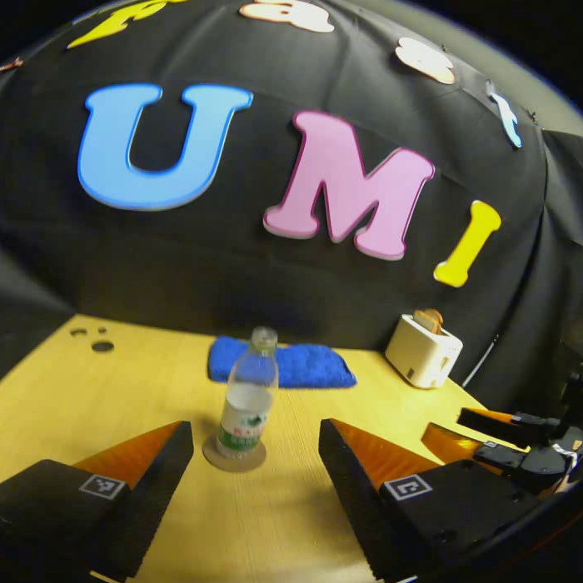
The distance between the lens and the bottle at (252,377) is 0.288 m.
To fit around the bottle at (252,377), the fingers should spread 0.056 m.
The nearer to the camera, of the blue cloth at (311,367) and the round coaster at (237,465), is the round coaster.
